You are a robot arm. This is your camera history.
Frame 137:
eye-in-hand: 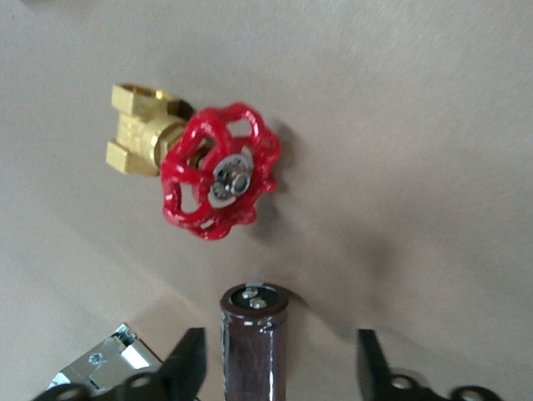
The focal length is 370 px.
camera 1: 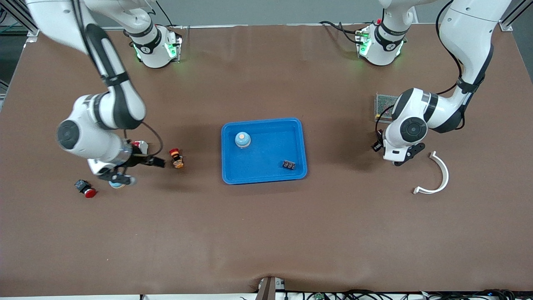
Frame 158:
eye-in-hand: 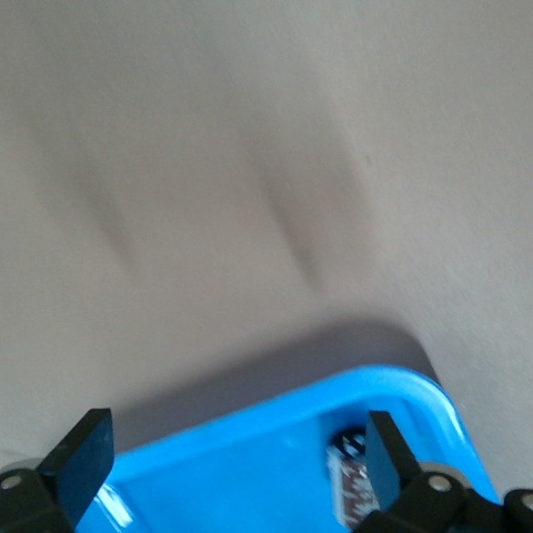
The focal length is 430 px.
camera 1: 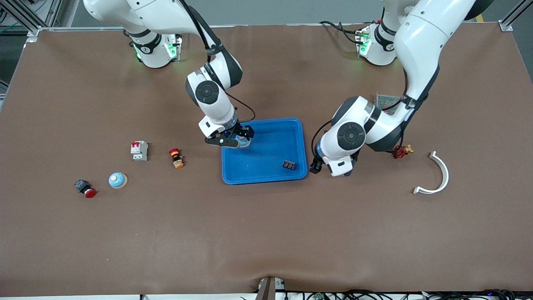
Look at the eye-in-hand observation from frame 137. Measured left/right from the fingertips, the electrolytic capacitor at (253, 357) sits 0.010 m to the left.
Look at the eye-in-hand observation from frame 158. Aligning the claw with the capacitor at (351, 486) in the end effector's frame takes 0.054 m to the right and 0.054 m down.
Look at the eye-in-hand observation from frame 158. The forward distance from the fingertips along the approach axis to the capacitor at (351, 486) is 0.052 m.
